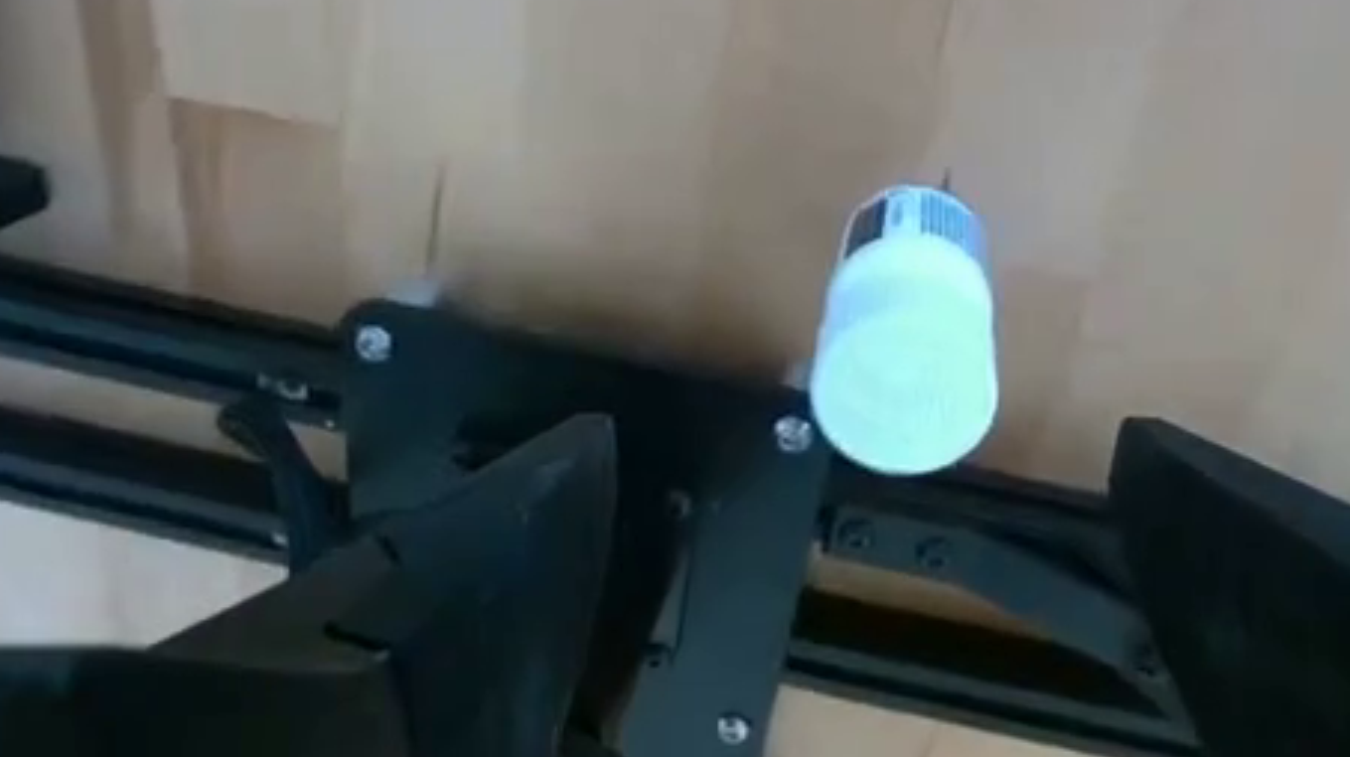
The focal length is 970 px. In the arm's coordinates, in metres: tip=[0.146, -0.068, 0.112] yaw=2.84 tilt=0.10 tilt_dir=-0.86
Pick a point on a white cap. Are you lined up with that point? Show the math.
White cap: pixel (907, 353)
Spot straight below the gripper: (864, 297)
Offset right in the picture ≈ 0.008 m
Offset up in the picture ≈ -0.009 m
Picture right, in the arm's axes = (cos(yaw), sin(yaw)) = (cos(2.84), sin(2.84)) = (-0.955, 0.297)
Picture up, in the arm's axes = (-sin(yaw), cos(yaw)) = (-0.297, -0.955)
Move = offset right × picture right + offset up × picture up = 0.008 × (-0.955, 0.297) + (-0.009) × (-0.297, -0.955) = (-0.005, 0.011) m
Target = tip + move = (0.146, -0.068) + (-0.005, 0.011) = (0.141, -0.057) m
Distance to move = √((-0.005)² + 0.011²) = 0.012 m
Lined up (within 0.02 m)? 0.012 < 0.02, so yes
